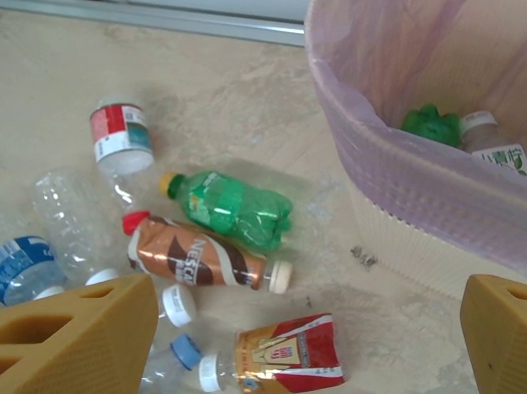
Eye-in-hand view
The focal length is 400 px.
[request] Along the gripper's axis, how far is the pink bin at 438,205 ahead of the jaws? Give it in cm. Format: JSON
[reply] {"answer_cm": 7}
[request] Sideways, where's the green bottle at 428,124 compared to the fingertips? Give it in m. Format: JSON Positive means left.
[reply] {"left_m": -0.12}
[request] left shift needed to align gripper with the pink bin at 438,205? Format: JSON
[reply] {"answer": false}
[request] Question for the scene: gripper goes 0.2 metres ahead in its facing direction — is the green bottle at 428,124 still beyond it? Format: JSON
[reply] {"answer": true}
